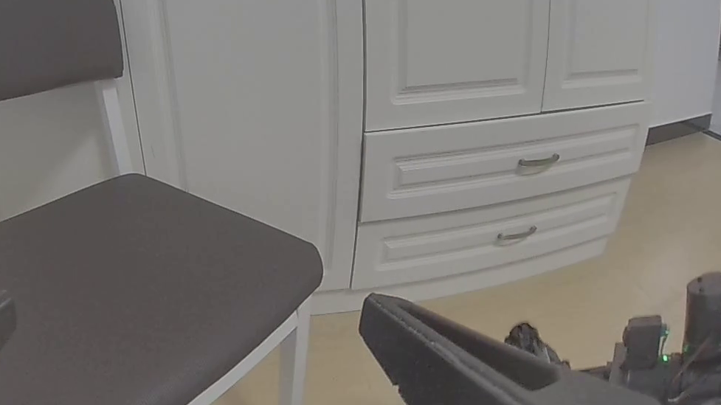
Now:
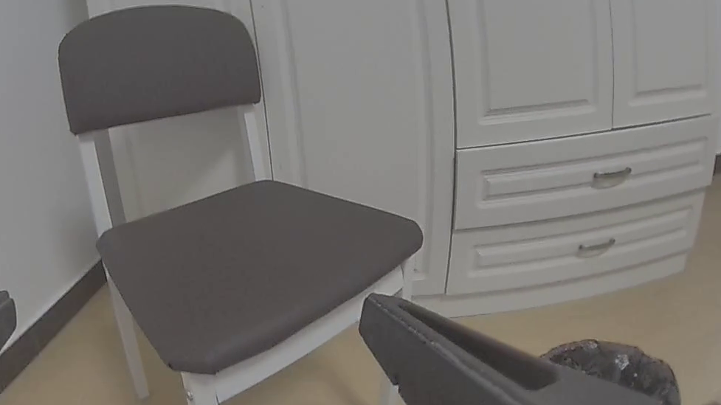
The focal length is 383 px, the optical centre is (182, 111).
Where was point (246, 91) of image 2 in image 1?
[104, 62]
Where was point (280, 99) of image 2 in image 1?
[150, 71]
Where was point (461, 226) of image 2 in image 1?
[368, 218]
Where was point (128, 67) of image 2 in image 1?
out of view
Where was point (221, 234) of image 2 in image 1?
[56, 266]
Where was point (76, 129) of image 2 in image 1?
out of view
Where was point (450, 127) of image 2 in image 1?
[358, 107]
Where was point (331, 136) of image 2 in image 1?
[214, 116]
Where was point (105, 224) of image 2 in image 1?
out of view
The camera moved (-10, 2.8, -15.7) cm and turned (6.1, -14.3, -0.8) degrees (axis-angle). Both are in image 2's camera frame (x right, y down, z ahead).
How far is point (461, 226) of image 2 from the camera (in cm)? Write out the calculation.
Same point in image 1: (368, 218)
Lens distortion: too large to triangulate
Depth by eye ≈ 70.4 cm
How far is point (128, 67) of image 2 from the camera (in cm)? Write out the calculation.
Same point in image 1: out of view, so can't triangulate
Depth by eye ≈ 65.6 cm
